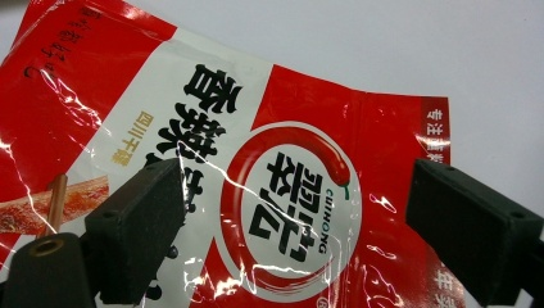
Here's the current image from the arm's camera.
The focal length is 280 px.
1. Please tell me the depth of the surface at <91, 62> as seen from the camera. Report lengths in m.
Roughly 0.118 m.
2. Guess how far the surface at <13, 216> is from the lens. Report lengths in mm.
Roughly 86 mm.
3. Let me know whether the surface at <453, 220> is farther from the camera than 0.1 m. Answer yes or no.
No.
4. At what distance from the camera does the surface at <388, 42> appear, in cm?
Roughly 20.0 cm.
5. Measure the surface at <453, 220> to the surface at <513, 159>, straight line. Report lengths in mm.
Roughly 139 mm.
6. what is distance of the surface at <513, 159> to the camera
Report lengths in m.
Roughly 0.171 m.
